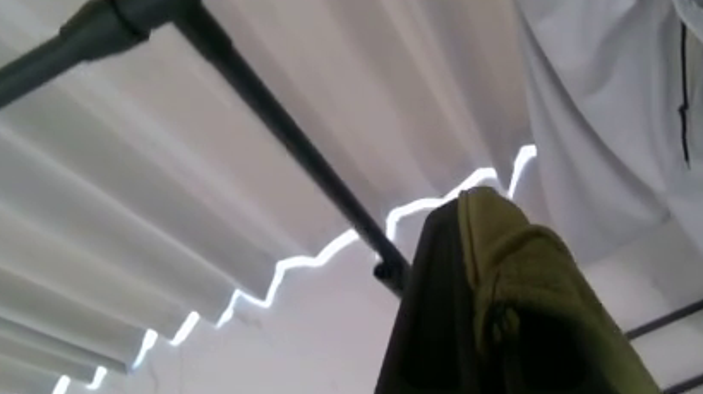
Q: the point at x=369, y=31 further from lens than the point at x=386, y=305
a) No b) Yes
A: a) No
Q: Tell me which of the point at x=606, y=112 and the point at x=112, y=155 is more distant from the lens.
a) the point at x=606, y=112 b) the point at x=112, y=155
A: b) the point at x=112, y=155
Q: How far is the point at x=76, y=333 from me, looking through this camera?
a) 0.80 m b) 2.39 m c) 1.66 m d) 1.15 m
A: c) 1.66 m
